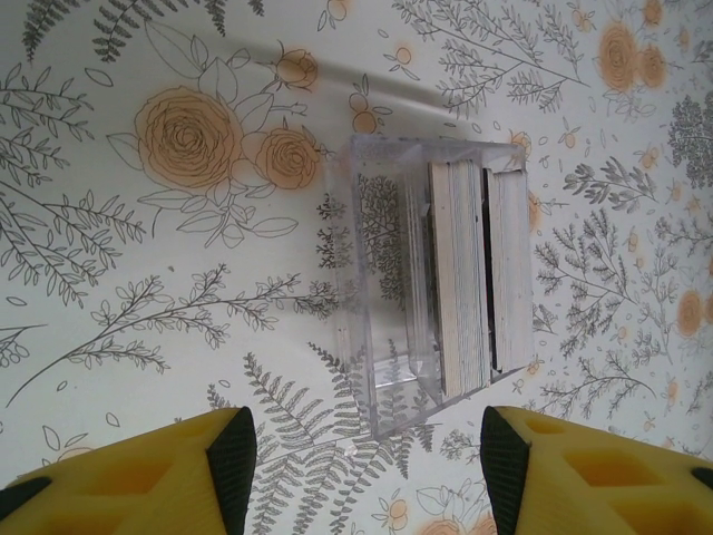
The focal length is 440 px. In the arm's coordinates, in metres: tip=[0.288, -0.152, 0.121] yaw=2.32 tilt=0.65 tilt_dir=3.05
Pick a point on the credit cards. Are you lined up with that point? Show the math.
Credit cards: at (474, 279)
Where the gripper would land if it went straight down: (243, 341)
Gap right in the image: about 0.067 m
Gap up in the image: about 0.028 m
Image right, in the arm's axes = (cos(yaw), sin(yaw)) = (cos(2.32), sin(2.32)) = (-0.681, 0.732)
Image up, in the arm's axes = (-sin(yaw), cos(yaw)) = (-0.732, -0.681)
Move = gap right * image right + gap up * image up = 0.067 * (-0.681, 0.732) + 0.028 * (-0.732, -0.681) = (-0.066, 0.030) m
Goal = tip + move = (0.288, -0.152) + (-0.066, 0.030) = (0.222, -0.122) m
Length of the move = sqrt((-0.066)^2 + 0.030^2) = 0.072 m
Lined up (within 0.02 m)? 0.072 >= 0.02, so no
